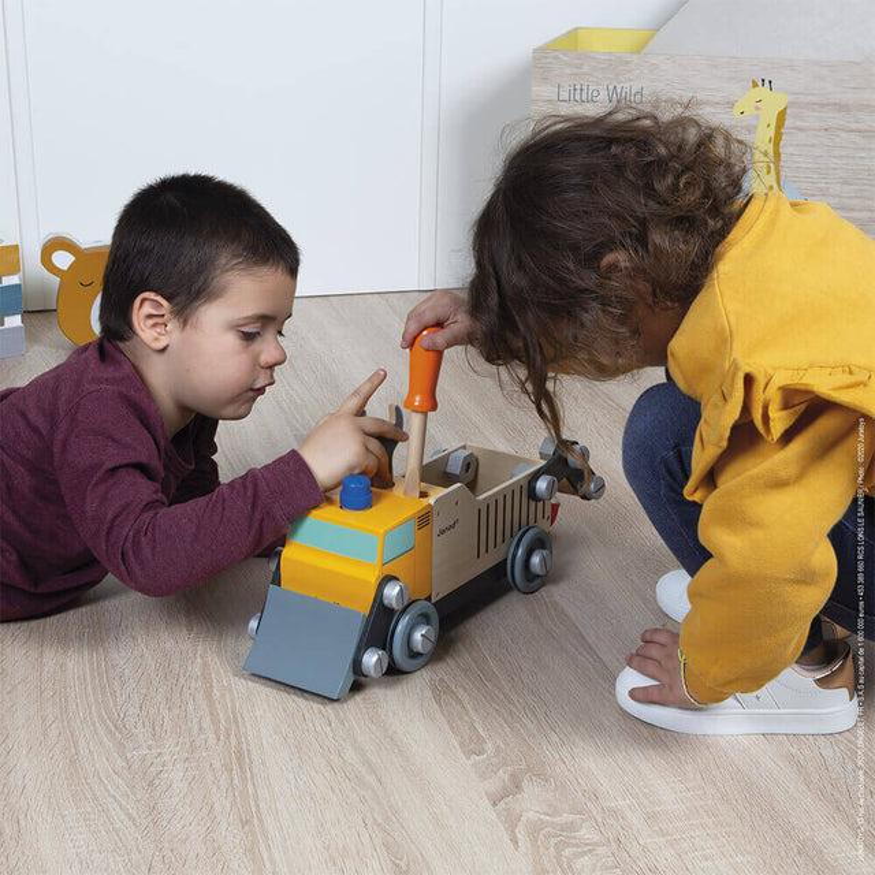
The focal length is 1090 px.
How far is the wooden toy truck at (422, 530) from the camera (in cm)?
90.7
